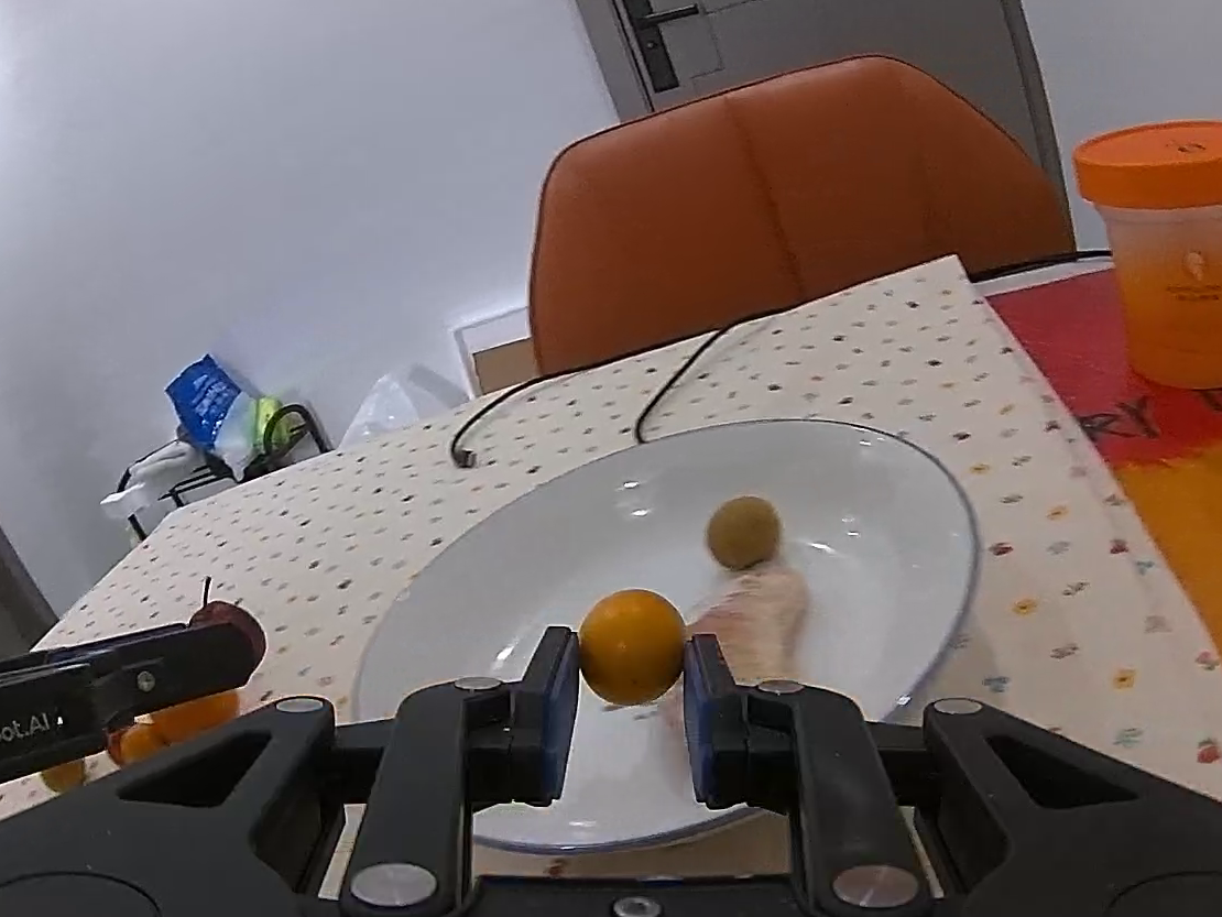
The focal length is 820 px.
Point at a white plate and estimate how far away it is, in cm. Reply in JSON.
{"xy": [879, 526], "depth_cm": 27.4}
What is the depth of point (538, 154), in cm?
169.9
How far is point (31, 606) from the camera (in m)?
2.282
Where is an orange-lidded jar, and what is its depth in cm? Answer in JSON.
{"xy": [1185, 194], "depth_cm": 26.4}
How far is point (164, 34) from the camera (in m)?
1.628
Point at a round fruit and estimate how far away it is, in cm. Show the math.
Location: (634, 636)
Edge pixels: (632, 590), (632, 703)
Size in the image = 703 - 590 = 113 px
True size ≈ 1.9 cm
Distance from the camera = focal length · true size / size in the image = 820 · 1.9 / 113 = 13.8 cm
